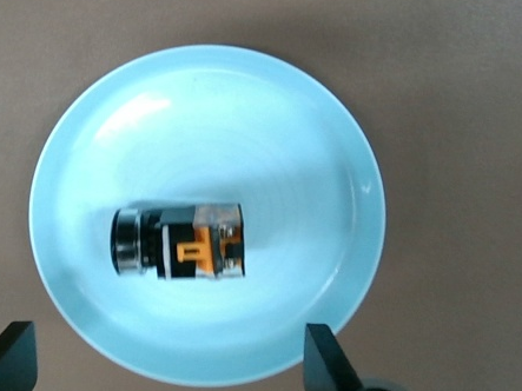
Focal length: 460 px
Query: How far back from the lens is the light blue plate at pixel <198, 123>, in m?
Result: 0.239 m
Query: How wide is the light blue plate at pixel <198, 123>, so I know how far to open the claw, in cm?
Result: 18.4 cm
